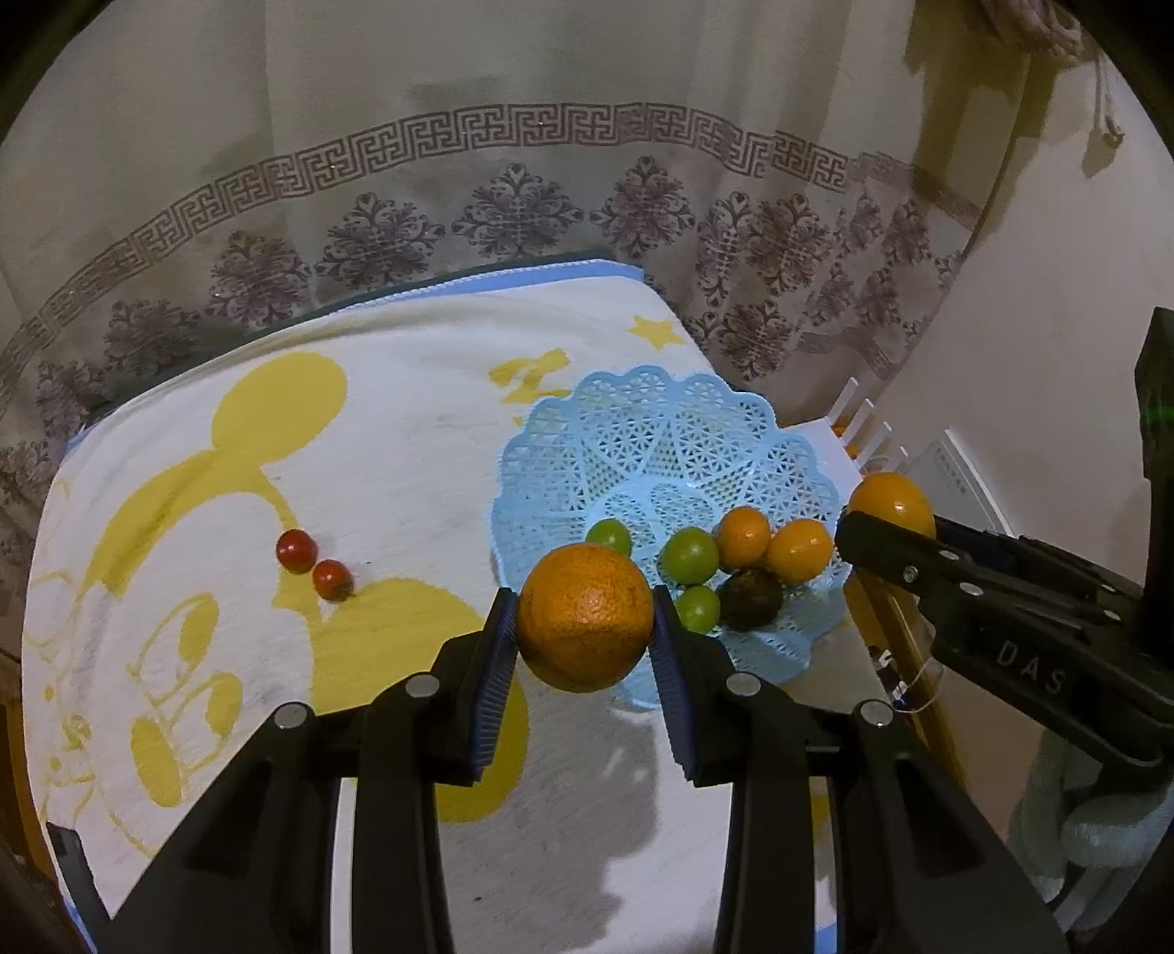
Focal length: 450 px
To grasp the orange at pixel (x=585, y=604), the gripper must open about 33 millimetres.
Between the orange at pixel (x=585, y=604) and the light blue lattice basket at pixel (x=654, y=452), the lens is nearest to the orange.
